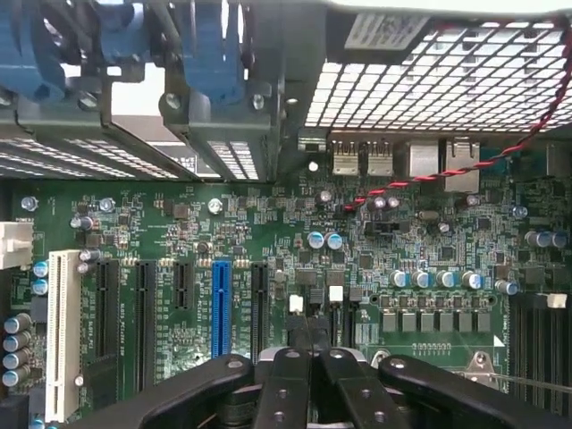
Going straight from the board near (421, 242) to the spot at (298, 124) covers 10.0 centimetres.
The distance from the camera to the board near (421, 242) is 19.5 centimetres.
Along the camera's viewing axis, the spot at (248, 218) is 19.3 centimetres out.
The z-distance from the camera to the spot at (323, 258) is 19.2 centimetres.
